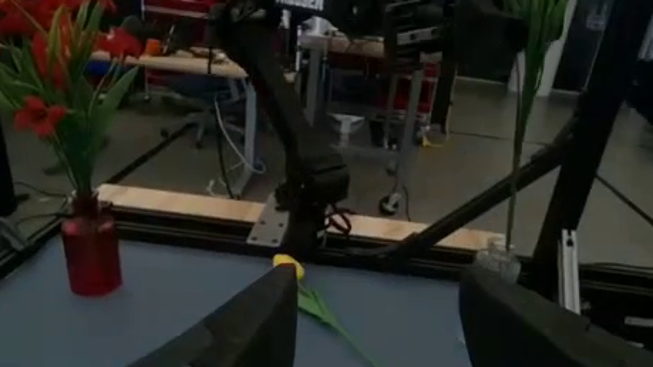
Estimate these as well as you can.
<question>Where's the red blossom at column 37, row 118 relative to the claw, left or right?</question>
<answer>left</answer>
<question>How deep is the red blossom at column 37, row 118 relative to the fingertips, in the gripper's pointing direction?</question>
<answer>274 mm</answer>
